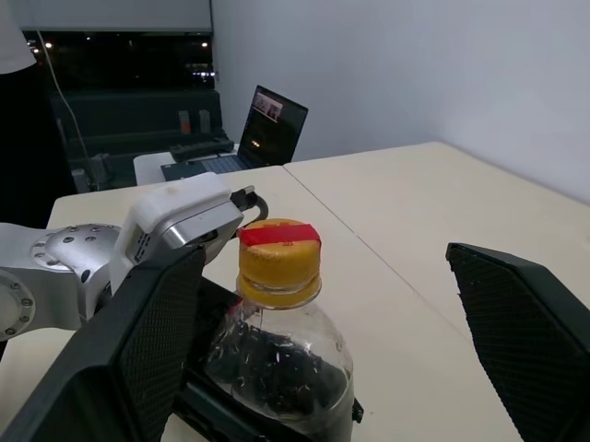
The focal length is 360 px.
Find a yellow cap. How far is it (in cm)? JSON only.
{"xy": [279, 271], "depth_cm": 10.5}
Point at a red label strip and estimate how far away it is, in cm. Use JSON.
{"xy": [288, 234], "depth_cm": 11.3}
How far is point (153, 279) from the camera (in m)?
0.072
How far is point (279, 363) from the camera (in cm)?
12.5
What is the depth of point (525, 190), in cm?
61.4
